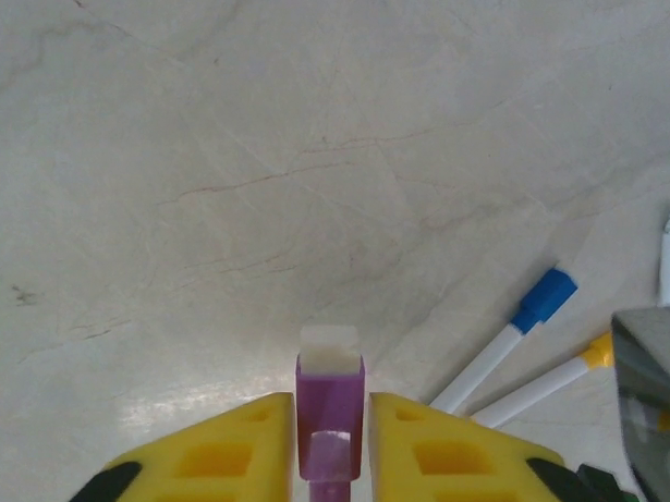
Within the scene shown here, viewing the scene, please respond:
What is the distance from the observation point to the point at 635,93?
19.6 centimetres

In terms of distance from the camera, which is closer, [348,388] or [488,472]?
[488,472]

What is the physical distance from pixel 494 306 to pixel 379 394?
136 mm

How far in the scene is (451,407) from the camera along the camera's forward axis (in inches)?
8.07

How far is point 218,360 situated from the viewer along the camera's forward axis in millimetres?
172

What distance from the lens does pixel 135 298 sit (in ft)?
0.512

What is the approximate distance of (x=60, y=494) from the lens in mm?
168

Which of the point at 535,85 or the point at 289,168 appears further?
the point at 535,85

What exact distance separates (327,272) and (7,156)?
0.116 meters

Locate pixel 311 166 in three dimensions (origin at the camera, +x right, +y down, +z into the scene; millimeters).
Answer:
(-9, -32, 162)

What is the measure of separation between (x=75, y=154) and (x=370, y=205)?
106mm

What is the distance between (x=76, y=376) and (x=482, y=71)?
0.197 meters

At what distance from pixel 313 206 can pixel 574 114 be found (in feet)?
0.409

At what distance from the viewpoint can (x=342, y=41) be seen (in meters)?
0.153

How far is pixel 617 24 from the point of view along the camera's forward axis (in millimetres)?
184

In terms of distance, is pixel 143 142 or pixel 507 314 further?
pixel 507 314

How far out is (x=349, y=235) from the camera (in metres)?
0.174

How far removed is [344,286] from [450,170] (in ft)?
0.215

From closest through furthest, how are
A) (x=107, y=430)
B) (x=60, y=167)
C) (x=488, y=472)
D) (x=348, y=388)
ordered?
(x=488, y=472) < (x=348, y=388) < (x=60, y=167) < (x=107, y=430)

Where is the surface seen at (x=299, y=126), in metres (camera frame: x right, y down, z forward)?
(-0.013, -0.045, 0.157)

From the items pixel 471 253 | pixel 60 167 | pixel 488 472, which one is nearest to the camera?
pixel 488 472

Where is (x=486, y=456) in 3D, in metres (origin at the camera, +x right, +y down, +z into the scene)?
(0.023, 0.031, 0.064)

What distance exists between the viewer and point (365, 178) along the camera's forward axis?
0.169 meters
